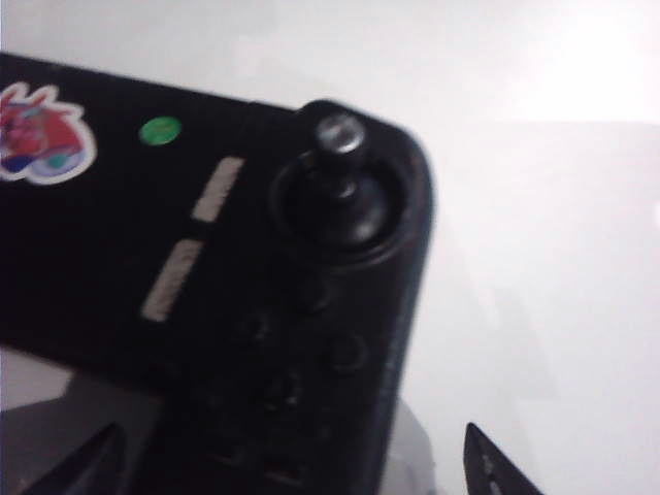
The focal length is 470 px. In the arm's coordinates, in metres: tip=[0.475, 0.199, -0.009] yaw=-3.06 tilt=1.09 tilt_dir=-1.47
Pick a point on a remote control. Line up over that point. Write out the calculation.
Remote control: at (204, 191)
Going straight down, the gripper lands at: (298, 440)
Offset right in the image ≈ -0.021 m
Offset up in the image ≈ 0.047 m
Image right, in the arm's axes = (cos(yaw), sin(yaw)) = (cos(-3.06), sin(-3.06)) = (-0.997, -0.082)
Image up, in the arm's axes = (-sin(yaw), cos(yaw)) = (0.082, -0.997)
Move = offset right × image right + offset up × image up = -0.021 × (-0.997, -0.082) + 0.047 × (0.082, -0.997) = (0.025, -0.045) m
New position = tip + move = (0.475, 0.199) + (0.025, -0.045) = (0.500, 0.154) m
Distance to move = √(0.025² + (-0.045)²) = 0.051 m
Already lined up (within 0.02 m)? 0.051 ≥ 0.02, so no
